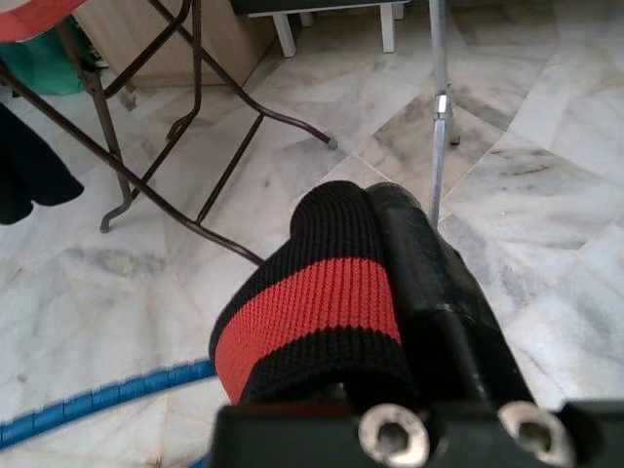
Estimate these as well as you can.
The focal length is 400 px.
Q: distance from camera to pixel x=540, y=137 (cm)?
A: 100.3 centimeters
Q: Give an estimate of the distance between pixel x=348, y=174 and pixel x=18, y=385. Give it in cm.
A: 95.3 centimeters
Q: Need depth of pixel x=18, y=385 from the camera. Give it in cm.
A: 90.9 centimeters
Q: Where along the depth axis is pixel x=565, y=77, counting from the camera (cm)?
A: 112.0 centimeters
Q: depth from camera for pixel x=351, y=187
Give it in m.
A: 0.092 meters
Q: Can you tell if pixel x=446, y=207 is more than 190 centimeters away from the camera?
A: no
